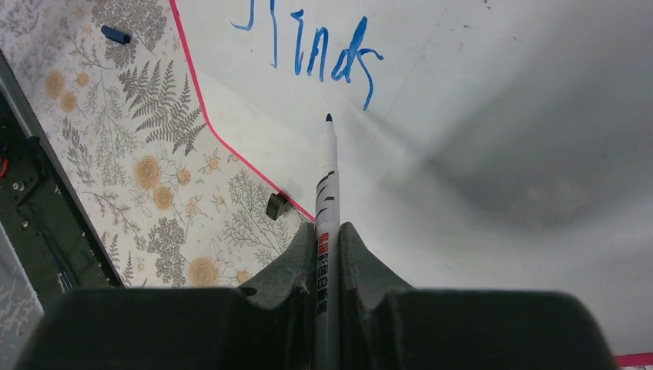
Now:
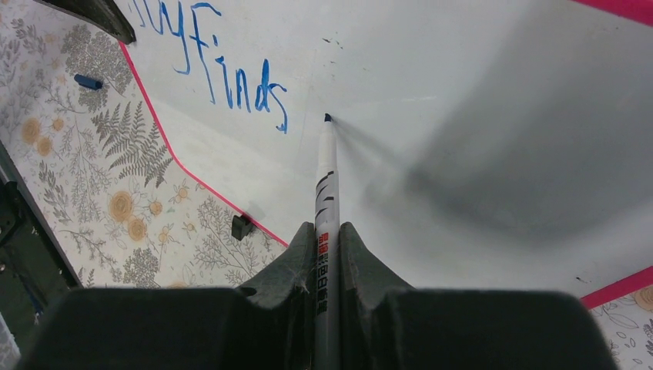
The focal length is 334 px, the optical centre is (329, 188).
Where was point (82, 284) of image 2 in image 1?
[104, 249]
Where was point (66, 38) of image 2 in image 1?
out of view
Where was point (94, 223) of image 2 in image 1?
[118, 187]
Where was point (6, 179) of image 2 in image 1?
[29, 134]
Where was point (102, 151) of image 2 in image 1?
[129, 112]
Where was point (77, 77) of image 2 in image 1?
[104, 29]
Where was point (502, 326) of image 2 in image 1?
on the gripper
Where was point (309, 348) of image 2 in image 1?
on the gripper
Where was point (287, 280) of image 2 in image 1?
on the gripper
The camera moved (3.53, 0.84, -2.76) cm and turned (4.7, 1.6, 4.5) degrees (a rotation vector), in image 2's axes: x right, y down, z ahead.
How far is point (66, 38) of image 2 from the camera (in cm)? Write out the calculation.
In image 1: out of view, so can't triangulate
Estimated depth ≈ 49.0 cm
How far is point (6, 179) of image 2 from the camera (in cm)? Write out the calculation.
In image 1: (29, 134)
Lens distortion: small
With the camera's turn undone = (29, 134) rotated by (-4.7, -1.6, -4.5) degrees = (12, 185)
Disparity in x = 12 - 6 = 6 px, too small to triangulate
Estimated depth ≈ 50.1 cm
